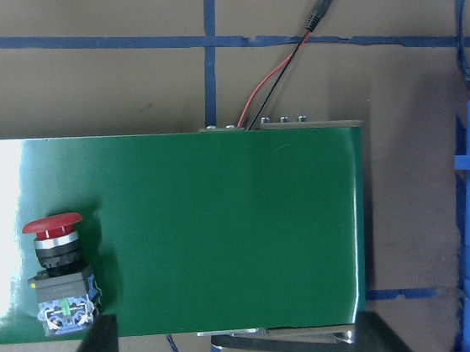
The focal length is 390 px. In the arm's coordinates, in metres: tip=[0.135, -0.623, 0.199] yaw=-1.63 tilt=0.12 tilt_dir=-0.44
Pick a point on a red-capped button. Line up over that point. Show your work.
Red-capped button: pixel (53, 227)
Spot straight below the gripper: (214, 262)
Error right in the picture ≈ -0.113 m
Error up in the picture ≈ 0.030 m
Picture right, in the arm's axes = (cos(yaw), sin(yaw)) = (cos(-1.63), sin(-1.63)) = (-0.059, -0.998)
Picture up, in the arm's axes = (-sin(yaw), cos(yaw)) = (0.998, -0.059)
Move = error right × picture right + error up × picture up = -0.113 × (-0.059, -0.998) + 0.030 × (0.998, -0.059) = (0.037, 0.111) m
Goal = tip + move = (0.135, -0.623) + (0.037, 0.111) = (0.172, -0.512) m
Length of the move = √(0.037² + 0.111²) = 0.117 m
Lined up before moving (within 0.02 m)? 0.117 ≥ 0.02, so no
